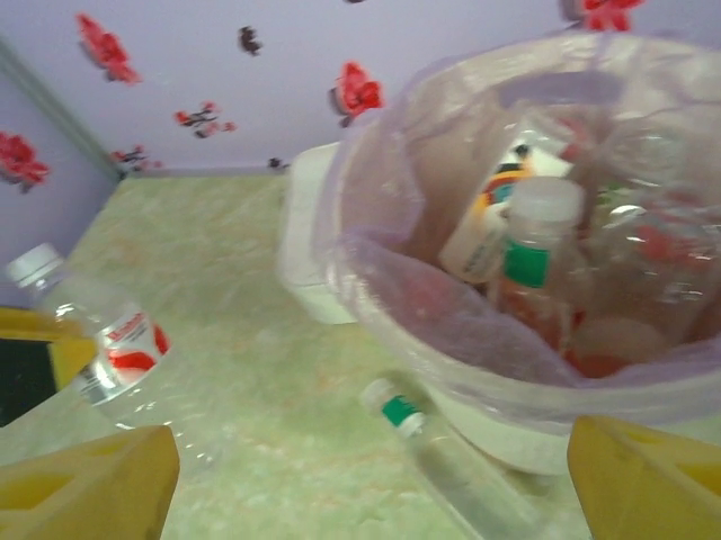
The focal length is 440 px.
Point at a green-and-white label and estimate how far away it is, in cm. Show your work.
Position in the image: (526, 263)
Edges: (505, 259), (547, 271)
Apparent span = √((547 − 505)² + (271 − 259)²) = 44 px
Actual span ≈ 2.6 cm
Distance = focal length × actual span / apparent span = 440 × 2.6 / 44 = 26.0 cm
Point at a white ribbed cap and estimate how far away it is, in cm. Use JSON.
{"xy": [34, 264], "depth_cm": 31.2}
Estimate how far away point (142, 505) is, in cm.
8.1
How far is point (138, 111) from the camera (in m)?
0.800
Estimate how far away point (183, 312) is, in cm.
66.3
